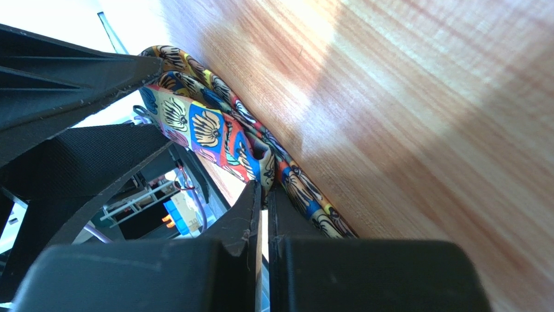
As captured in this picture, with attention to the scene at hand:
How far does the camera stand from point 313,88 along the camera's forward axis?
3.51 inches

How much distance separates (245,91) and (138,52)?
29.5cm

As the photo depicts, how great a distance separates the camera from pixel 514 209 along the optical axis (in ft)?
0.180

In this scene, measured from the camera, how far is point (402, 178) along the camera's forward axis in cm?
7.6

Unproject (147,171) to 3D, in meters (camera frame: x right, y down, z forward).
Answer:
(-0.185, 0.023, 0.420)

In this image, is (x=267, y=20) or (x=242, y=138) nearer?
(x=267, y=20)

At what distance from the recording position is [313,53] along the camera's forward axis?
81 millimetres

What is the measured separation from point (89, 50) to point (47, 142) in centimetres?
7.6

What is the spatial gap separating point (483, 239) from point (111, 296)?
0.229 feet

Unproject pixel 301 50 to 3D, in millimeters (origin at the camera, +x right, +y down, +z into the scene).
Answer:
(7, -30, 84)

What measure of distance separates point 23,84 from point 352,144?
13.8cm

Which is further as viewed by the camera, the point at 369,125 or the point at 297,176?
the point at 297,176

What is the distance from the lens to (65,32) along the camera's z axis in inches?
22.55

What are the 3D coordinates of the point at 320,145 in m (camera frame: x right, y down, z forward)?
(0.015, -0.004, 0.103)

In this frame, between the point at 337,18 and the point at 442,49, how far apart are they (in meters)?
0.025

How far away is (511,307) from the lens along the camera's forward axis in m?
0.067

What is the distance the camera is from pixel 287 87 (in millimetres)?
101

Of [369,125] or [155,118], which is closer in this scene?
[369,125]

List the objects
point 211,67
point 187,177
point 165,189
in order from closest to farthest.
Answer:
point 211,67
point 187,177
point 165,189

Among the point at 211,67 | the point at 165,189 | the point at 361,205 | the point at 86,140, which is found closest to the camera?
the point at 361,205

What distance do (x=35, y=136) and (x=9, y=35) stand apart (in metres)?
0.052

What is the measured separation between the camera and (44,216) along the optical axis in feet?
0.506

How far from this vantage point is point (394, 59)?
6.0 centimetres
